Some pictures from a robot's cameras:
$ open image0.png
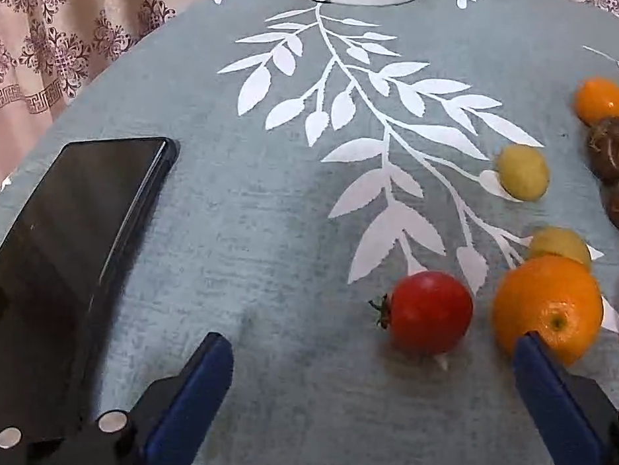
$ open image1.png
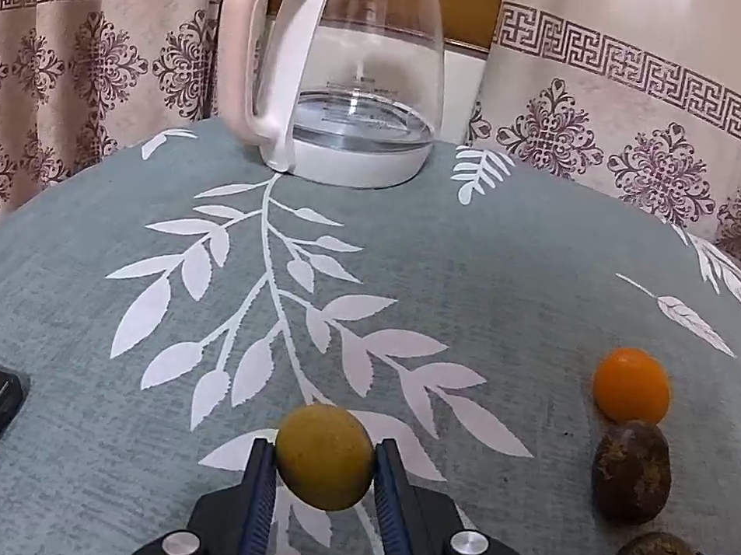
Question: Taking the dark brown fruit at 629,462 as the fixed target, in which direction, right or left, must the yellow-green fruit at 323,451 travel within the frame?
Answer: right

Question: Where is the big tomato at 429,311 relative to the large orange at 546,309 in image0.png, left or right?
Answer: left

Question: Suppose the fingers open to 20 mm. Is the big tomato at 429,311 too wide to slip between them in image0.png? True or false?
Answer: true

